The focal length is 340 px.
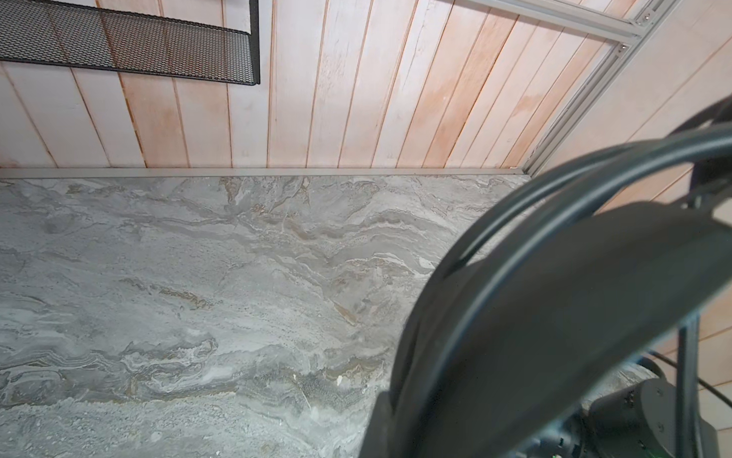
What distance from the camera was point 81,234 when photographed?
21.04 inches

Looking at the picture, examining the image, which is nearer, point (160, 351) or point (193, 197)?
point (160, 351)

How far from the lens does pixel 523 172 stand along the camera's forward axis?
890 millimetres

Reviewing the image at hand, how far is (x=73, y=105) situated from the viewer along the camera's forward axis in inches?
21.09

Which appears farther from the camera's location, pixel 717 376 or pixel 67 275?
pixel 717 376

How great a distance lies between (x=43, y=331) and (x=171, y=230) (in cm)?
18.0

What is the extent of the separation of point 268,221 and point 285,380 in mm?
251

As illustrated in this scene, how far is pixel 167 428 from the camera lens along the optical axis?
431 mm

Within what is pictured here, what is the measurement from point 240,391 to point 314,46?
48.4cm

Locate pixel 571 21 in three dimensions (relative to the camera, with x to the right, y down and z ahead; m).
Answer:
(0.373, -0.351, 0.564)

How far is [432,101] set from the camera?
0.69m

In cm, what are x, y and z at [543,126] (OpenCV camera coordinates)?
(46.5, -24.8, 82.5)

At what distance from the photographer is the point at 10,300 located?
0.47 m

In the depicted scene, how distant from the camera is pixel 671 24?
0.59 m

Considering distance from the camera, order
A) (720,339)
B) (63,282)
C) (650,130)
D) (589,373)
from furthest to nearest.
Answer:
(650,130) → (720,339) → (63,282) → (589,373)

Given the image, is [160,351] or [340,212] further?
[340,212]

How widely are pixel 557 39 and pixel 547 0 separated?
0.14m

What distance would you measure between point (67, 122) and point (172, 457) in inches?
18.56

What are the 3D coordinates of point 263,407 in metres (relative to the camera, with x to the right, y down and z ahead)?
(-0.128, 0.214, 0.462)

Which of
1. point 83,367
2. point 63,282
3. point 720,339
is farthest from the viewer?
point 720,339

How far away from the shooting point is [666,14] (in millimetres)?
587

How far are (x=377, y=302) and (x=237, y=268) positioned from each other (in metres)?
0.23

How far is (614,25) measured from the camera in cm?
59.1
